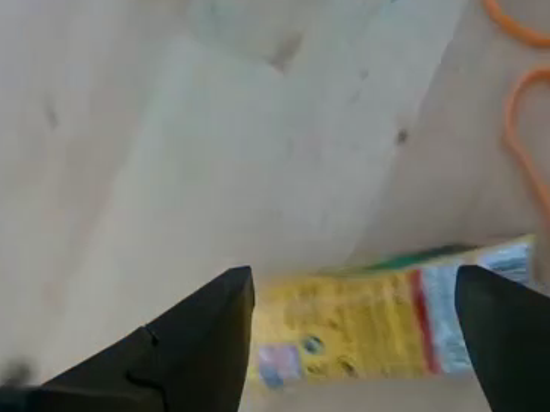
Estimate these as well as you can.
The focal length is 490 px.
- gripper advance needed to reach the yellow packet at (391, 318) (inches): 1
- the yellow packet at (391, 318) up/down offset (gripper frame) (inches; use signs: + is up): -1
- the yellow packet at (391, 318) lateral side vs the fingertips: right
